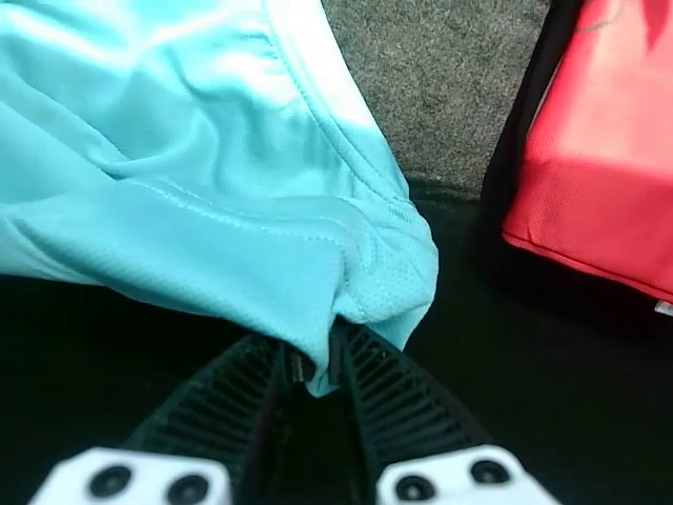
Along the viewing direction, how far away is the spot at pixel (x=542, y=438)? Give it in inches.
10.7 inches
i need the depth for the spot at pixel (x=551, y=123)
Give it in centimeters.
19.3 centimeters
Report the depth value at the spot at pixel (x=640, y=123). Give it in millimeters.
188 millimeters
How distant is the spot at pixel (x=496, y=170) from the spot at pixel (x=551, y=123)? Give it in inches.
2.2 inches
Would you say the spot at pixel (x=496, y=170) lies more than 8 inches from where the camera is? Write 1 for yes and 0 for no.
1
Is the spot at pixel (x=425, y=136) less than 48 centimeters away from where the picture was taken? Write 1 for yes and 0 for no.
1
